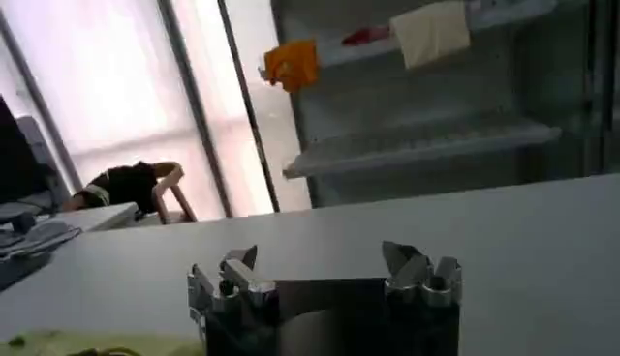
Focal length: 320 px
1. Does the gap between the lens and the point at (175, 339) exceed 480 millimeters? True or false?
False.
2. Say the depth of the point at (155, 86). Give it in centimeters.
Estimated at 194.7 centimeters.
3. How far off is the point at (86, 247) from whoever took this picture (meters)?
The camera is 0.724 meters from the point at (86, 247).
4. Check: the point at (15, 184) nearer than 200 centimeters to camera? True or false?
True.
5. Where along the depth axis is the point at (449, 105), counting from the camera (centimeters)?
Looks like 133.3 centimeters.
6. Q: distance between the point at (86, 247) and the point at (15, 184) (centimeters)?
54.7 centimeters or so.
